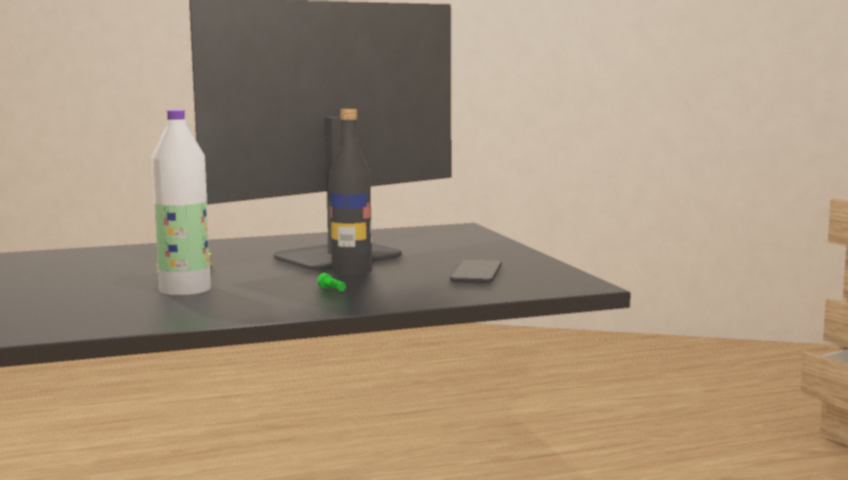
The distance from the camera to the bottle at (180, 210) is 5.7 feet.
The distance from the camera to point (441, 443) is 10.0 feet.
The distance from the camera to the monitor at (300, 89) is 6.4 feet.
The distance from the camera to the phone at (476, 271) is 6.2 feet.
